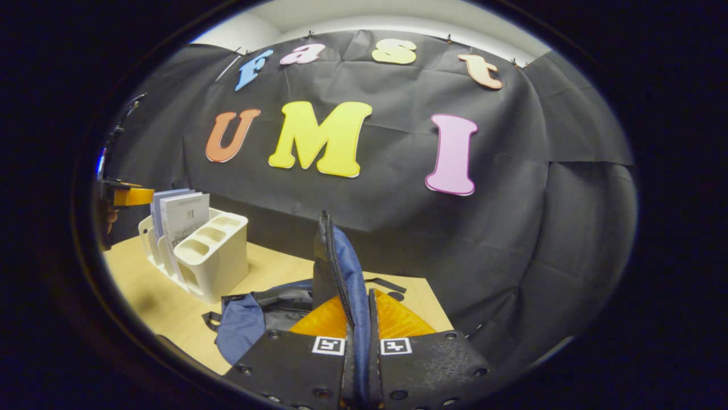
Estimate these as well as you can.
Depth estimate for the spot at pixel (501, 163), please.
45.7 centimetres, roughly.
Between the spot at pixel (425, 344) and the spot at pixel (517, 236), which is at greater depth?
The spot at pixel (517, 236) is the more distant one.
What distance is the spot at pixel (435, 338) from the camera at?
6.4 centimetres, roughly.
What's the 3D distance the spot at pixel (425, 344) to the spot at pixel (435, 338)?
Roughly 0.6 centimetres.
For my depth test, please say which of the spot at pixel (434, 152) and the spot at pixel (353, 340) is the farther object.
The farther one is the spot at pixel (434, 152).
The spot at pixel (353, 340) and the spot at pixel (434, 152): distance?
roughly 56.6 centimetres
